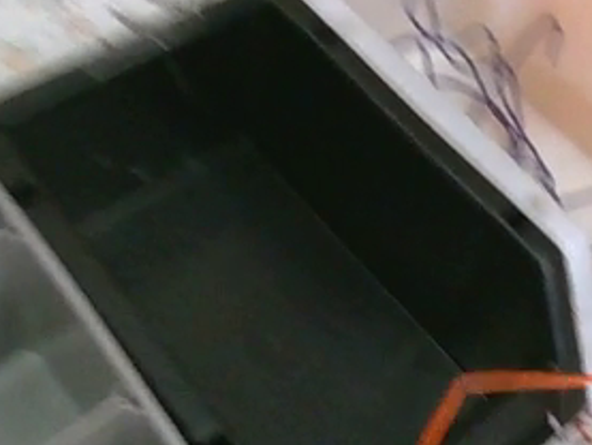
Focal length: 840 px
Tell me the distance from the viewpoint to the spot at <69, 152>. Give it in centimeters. 27.4 cm
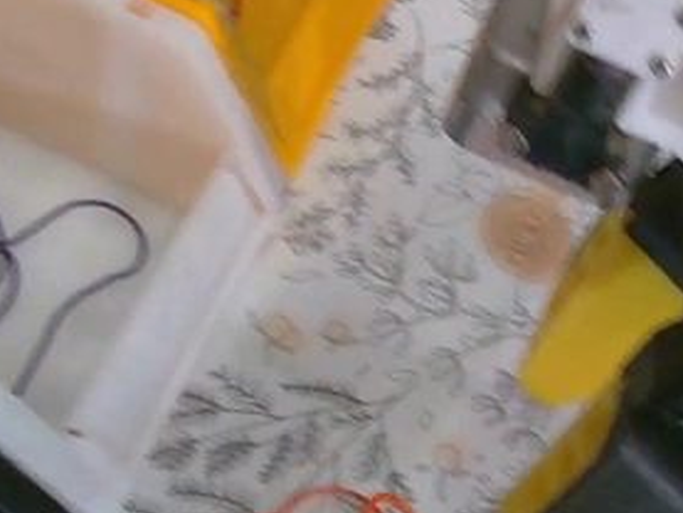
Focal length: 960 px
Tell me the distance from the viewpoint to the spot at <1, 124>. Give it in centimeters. 32.1 cm
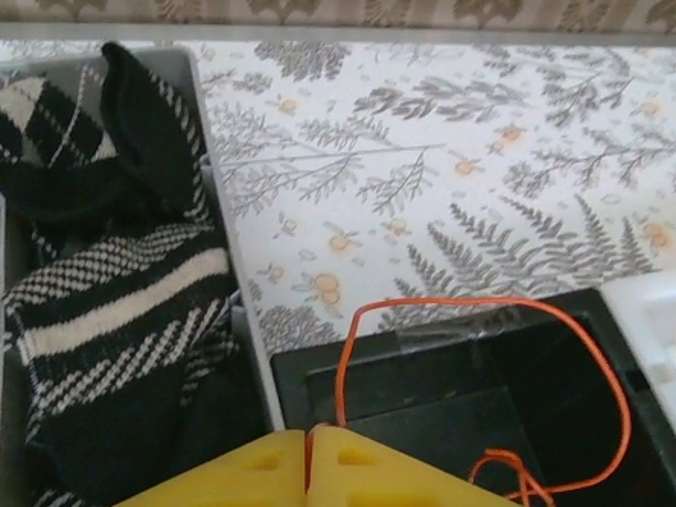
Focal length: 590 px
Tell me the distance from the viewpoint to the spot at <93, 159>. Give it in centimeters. 23.0 cm
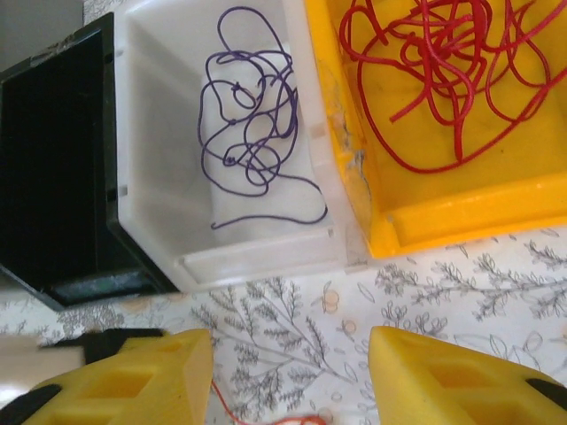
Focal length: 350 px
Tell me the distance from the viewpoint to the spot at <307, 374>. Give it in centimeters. 21.3 cm
